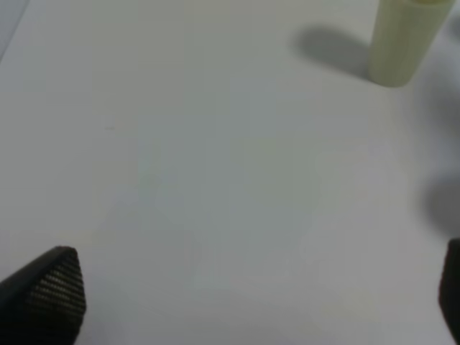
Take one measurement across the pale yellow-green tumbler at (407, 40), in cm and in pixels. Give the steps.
Real span ~ 5.2 cm
Edges: (373, 34), (430, 45)
Span in pixels = sqrt((430 - 373)**2 + (45 - 34)**2) = 58 px
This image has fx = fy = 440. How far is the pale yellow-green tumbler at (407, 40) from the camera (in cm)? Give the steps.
Depth = focal length * real span / span in pixels = 440 * 5.2 / 58 = 39.4 cm
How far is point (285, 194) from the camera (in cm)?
38.0
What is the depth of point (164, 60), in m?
0.50
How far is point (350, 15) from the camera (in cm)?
54.3
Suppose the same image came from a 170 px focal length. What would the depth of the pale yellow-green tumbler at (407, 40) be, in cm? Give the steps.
Depth = focal length * real span / span in pixels = 170 * 5.2 / 58 = 15.2 cm
